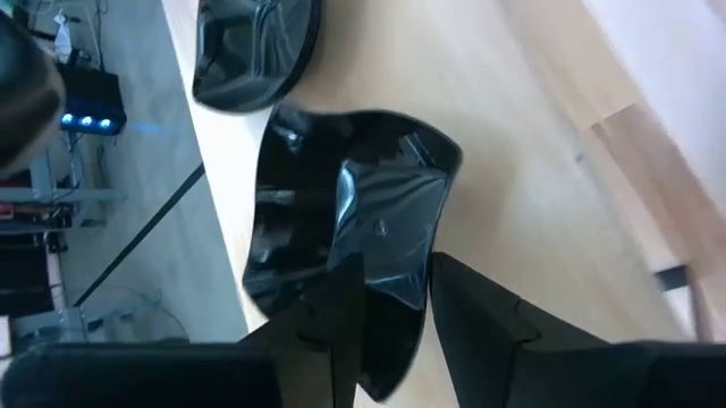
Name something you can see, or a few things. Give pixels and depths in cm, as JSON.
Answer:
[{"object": "square plate", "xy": [374, 215], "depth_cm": 10.8}]

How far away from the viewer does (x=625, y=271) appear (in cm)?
10.2

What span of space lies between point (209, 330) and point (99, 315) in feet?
3.545

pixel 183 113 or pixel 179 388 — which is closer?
pixel 179 388

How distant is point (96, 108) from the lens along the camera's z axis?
2671 millimetres

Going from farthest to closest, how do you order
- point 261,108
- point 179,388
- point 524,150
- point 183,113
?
point 183,113
point 261,108
point 524,150
point 179,388

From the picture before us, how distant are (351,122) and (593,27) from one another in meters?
0.198

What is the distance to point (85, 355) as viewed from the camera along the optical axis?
3.5cm

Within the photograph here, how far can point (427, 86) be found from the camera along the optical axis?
0.139 meters

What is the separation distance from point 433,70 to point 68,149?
3663 mm

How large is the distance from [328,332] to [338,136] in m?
0.085

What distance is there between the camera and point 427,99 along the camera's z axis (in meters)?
0.139

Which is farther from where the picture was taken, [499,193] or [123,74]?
[123,74]

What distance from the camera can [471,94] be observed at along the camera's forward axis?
12.8 cm

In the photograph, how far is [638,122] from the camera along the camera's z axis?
21.6 cm

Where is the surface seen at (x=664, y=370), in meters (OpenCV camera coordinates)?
(0.029, 0.016, 0.035)

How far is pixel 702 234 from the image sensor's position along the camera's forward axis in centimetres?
20.0

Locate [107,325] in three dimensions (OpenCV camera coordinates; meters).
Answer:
(-1.875, 0.859, 2.642)
